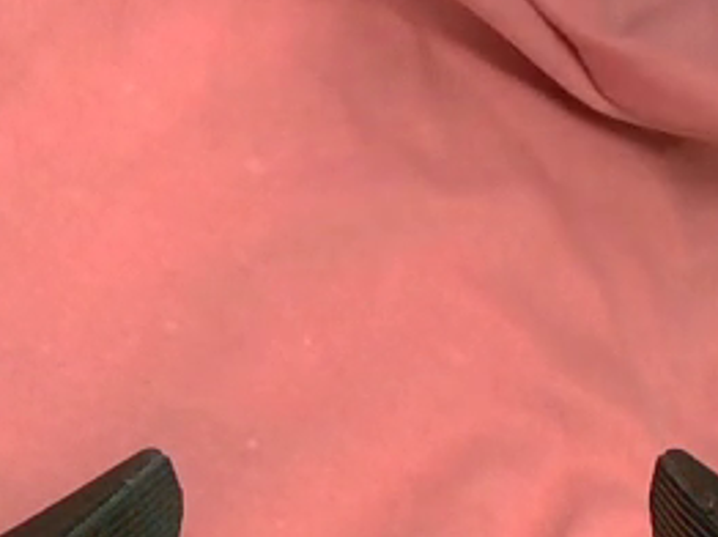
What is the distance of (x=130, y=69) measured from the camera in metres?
0.302

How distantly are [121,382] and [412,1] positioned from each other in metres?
0.155

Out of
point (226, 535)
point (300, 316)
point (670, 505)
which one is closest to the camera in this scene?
point (670, 505)

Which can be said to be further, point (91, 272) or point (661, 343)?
point (661, 343)

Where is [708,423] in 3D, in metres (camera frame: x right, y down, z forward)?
(0.121, 0.054, 0.361)

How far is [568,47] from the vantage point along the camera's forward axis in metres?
0.350

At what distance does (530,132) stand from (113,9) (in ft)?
0.454

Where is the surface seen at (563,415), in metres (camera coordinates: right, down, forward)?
(0.065, 0.047, 0.335)

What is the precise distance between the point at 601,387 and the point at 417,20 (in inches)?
5.23

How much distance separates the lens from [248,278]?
30.1 cm

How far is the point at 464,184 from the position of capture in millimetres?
343

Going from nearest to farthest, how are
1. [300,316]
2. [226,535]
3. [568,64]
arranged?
[226,535], [300,316], [568,64]

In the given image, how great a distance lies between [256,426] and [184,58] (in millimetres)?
105

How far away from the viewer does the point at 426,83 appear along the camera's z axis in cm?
34.7

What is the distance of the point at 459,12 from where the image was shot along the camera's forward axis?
354 millimetres

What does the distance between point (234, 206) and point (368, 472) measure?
0.083 metres

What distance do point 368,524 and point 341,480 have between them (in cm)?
1.5

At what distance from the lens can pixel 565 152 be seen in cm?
36.6

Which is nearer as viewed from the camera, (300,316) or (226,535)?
(226,535)

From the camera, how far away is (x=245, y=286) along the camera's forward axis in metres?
0.300

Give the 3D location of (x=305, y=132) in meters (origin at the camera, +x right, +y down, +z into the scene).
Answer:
(-0.015, -0.039, 0.322)

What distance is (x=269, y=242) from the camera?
307mm
